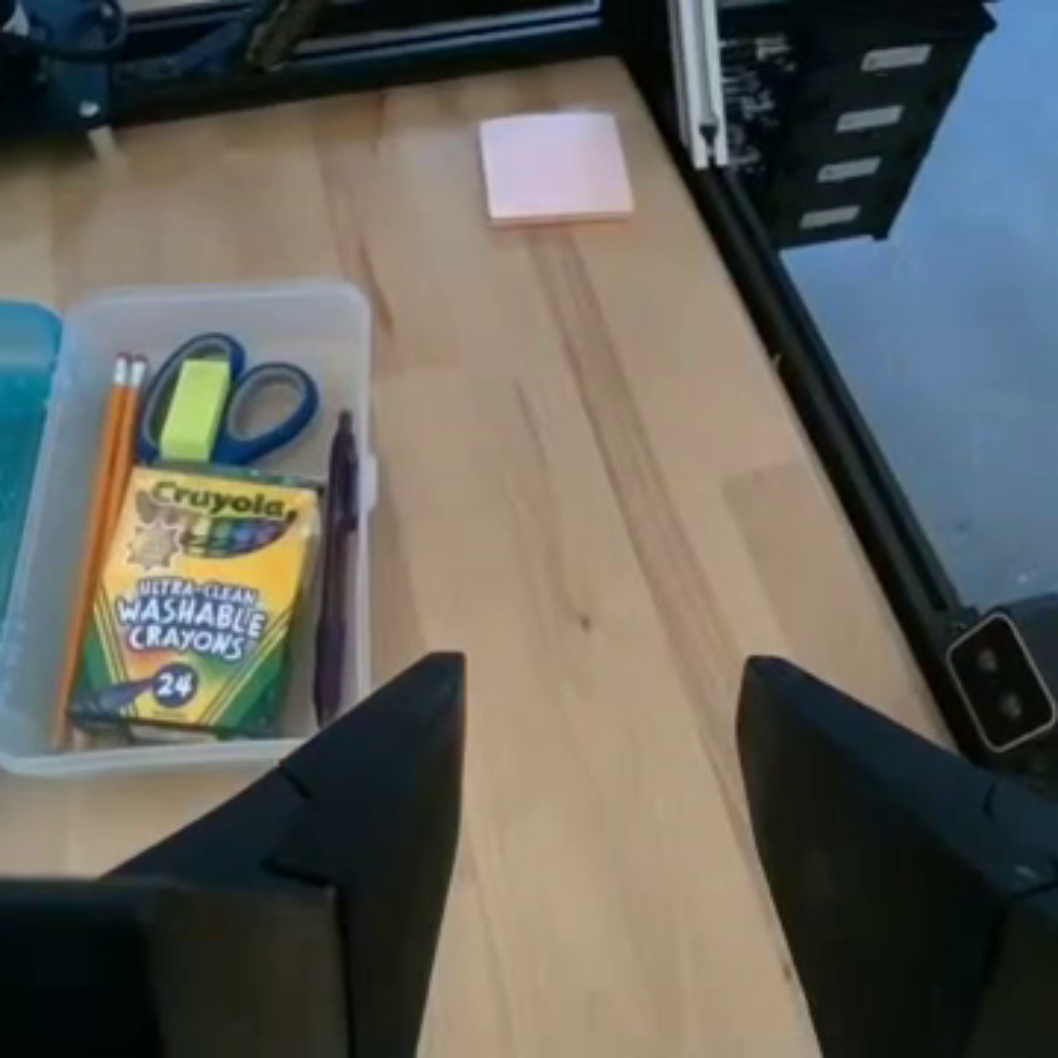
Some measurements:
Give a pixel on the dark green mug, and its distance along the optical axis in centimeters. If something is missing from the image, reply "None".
None
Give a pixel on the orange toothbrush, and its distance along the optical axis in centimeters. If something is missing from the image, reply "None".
None
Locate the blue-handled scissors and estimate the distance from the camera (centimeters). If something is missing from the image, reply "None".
(242, 401), 42.5 cm
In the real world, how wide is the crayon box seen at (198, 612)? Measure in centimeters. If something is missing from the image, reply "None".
approximately 7.6 cm
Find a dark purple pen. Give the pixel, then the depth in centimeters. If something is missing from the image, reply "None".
(339, 559), 38.1 cm
